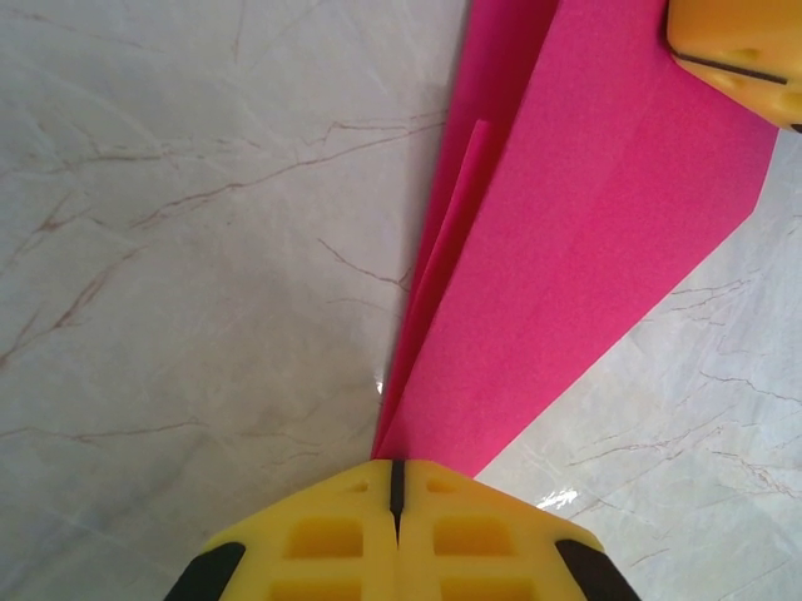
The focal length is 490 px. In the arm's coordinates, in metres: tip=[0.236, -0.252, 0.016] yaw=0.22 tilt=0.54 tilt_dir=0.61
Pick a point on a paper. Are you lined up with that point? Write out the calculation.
Paper: pixel (630, 168)
Going straight down, the gripper lands at: (392, 482)
Offset right in the image ≈ 0.056 m
Offset up in the image ≈ 0.058 m
Image right, in the arm's axes = (cos(yaw), sin(yaw)) = (cos(0.22), sin(0.22)) = (0.976, 0.218)
Image up, in the arm's axes = (-sin(yaw), cos(yaw)) = (-0.218, 0.976)
Move = offset right × image right + offset up × image up = 0.056 × (0.976, 0.218) + 0.058 × (-0.218, 0.976) = (0.042, 0.069) m
Goal = tip + move = (0.236, -0.252) + (0.042, 0.069) = (0.278, -0.183) m
Distance to move = √(0.042² + 0.069²) = 0.081 m
Lined up (within 0.02 m)? 0.081 ≥ 0.02, so no
